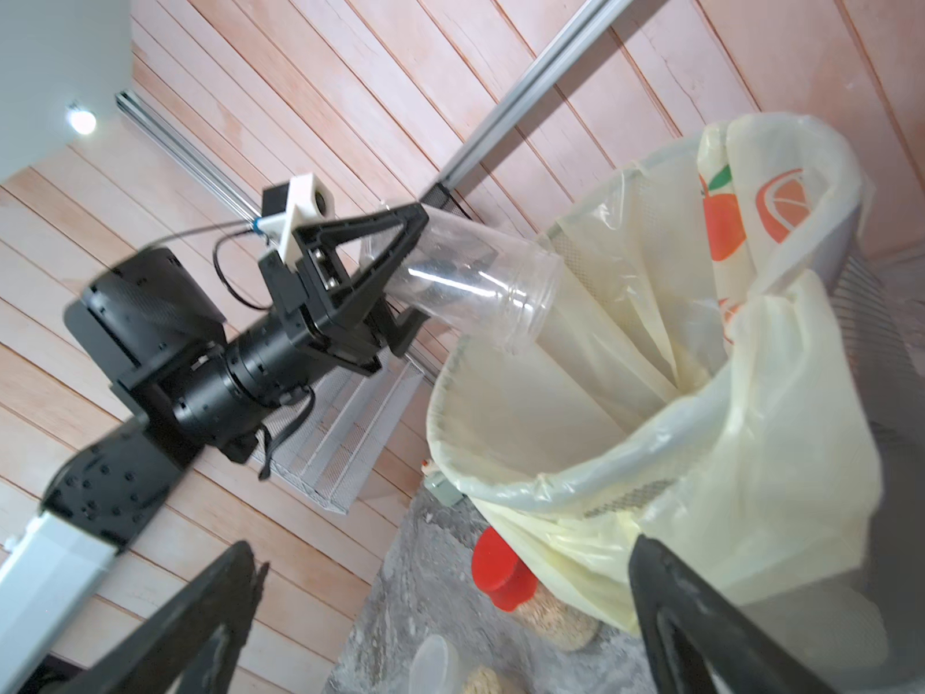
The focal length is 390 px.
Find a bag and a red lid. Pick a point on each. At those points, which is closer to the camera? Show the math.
Bag: at (723, 444), depth ≈ 12.2 cm
Red lid: at (503, 576), depth ≈ 35.3 cm
Depths: 12.2 < 35.3
Answer: bag
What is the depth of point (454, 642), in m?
0.521
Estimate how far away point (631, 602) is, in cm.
15.6
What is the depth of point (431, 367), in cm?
98.3
